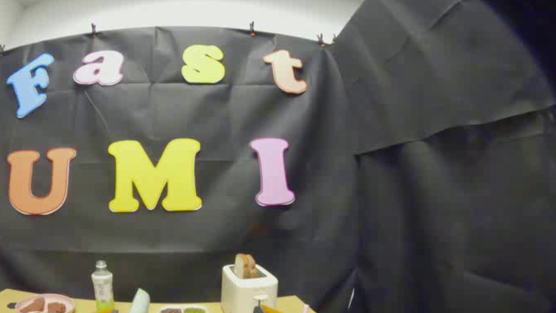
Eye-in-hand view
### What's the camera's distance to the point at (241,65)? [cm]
Around 116.3 cm.

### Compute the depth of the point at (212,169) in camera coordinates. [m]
Around 0.987 m.

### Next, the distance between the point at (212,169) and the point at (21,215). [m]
Around 0.800 m.

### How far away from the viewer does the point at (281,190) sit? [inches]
Around 41.2 in.

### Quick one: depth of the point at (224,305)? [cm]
Around 64.7 cm.

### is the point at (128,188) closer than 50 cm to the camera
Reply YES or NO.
NO.

